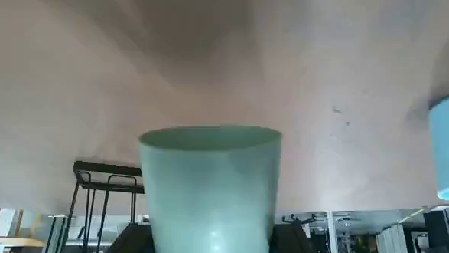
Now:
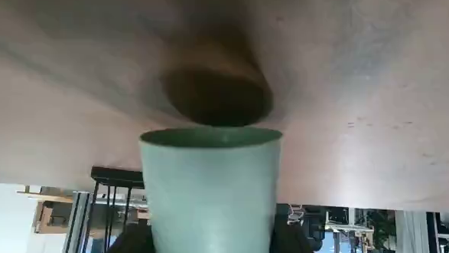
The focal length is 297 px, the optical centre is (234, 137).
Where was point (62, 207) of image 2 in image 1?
[31, 251]
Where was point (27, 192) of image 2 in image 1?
out of view
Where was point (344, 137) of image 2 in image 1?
[272, 92]
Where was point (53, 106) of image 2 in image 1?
[56, 68]
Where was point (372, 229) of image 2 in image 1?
out of view
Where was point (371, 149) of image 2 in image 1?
[296, 106]
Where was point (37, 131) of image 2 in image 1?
[35, 105]
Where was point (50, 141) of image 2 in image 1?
[44, 120]
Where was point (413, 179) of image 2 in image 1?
[347, 151]
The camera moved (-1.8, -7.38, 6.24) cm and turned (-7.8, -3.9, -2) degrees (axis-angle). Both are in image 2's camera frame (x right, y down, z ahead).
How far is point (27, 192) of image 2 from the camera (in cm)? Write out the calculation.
Same point in image 1: out of view, so can't triangulate
Depth by eye ≈ 241.1 cm
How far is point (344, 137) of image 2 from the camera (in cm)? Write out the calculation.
Same point in image 1: (272, 92)
Lens distortion: small
With the camera's turn undone = (272, 92) rotated by (7.8, 3.9, 2) degrees = (297, 51)
Disparity in y = 51 − 137 = -86 px
Pixels from centre = 51 − 137 = -86 px
Depth = (focal length × move down − pixels from centre × move ahead) ÷ disparity = (297 × (-7.38) − (-86) × 6.24) ÷ (-86) = (-2191.86 − (-536.64)) ÷ (-86) = -1655.22 ÷ (-86) = 19.2 cm
